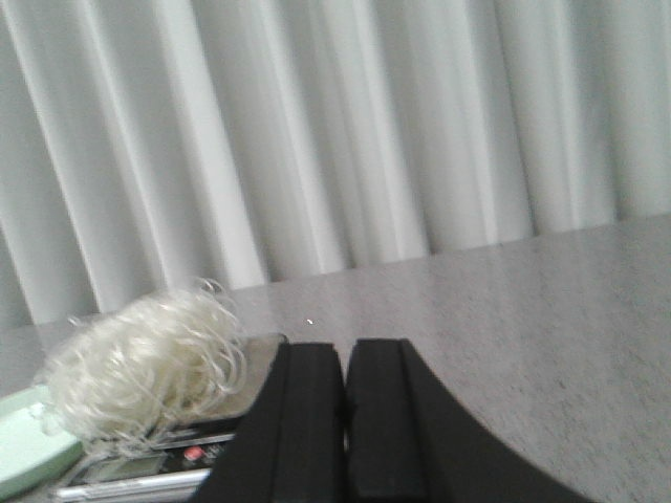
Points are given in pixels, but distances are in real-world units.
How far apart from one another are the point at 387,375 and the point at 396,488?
0.026m

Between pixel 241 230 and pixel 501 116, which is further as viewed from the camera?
pixel 241 230

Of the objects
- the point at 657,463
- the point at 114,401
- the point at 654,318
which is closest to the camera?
the point at 657,463

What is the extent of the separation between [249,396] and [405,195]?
0.474 m

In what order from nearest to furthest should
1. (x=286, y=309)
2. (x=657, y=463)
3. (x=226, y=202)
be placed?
(x=657, y=463)
(x=286, y=309)
(x=226, y=202)

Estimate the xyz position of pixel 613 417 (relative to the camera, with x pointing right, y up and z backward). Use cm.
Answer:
(18.5, -11.7, -34.2)

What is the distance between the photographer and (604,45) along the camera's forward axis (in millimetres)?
739

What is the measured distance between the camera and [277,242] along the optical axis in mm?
872

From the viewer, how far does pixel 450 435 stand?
0.074 meters

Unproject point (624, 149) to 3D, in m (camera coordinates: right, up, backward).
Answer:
(0.430, 0.132, -0.766)

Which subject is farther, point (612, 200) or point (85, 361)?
point (612, 200)

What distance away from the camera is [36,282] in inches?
35.86

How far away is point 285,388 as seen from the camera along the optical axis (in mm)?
88

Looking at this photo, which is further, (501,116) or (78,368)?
(501,116)

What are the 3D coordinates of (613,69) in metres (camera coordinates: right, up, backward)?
(0.401, 0.242, -0.742)

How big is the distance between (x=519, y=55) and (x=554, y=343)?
0.474m

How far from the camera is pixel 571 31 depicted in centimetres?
71.3

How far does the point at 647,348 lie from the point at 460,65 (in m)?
0.484

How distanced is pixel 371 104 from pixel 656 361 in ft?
1.712

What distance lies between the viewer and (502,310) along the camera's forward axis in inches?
21.44

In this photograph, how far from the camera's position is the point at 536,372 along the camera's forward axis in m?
0.415

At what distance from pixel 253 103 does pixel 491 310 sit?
489 millimetres

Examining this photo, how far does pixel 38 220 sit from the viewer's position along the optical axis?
0.891 meters
